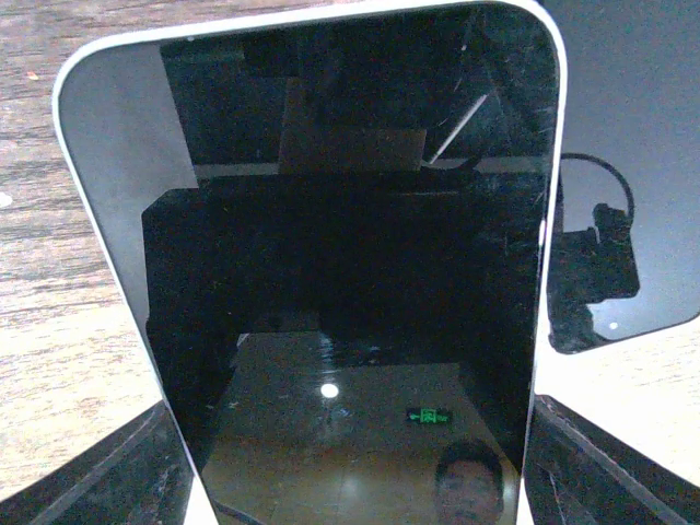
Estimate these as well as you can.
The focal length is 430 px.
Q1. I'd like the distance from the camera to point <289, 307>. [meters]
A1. 0.070 meters

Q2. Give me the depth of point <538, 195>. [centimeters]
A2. 6.3 centimeters

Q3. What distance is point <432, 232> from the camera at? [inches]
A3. 2.6 inches

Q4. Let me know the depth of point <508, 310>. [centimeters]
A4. 7.1 centimeters

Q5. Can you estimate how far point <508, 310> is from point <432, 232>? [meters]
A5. 0.020 meters

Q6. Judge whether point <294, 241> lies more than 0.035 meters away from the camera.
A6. yes

